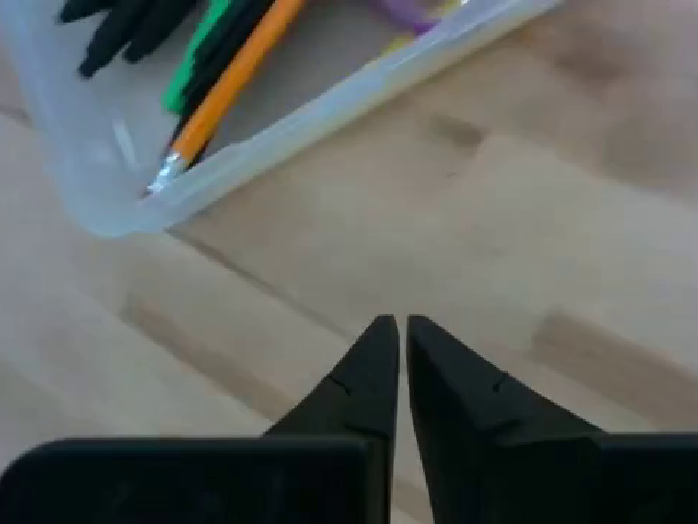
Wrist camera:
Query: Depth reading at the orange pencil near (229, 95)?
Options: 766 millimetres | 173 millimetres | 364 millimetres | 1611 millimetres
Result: 173 millimetres
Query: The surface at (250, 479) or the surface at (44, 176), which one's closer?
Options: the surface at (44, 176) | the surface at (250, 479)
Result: the surface at (250, 479)
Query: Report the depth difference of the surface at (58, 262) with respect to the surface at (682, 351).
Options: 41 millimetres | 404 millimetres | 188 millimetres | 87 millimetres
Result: 87 millimetres
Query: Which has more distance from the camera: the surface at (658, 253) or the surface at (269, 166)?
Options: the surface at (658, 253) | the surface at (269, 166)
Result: the surface at (269, 166)
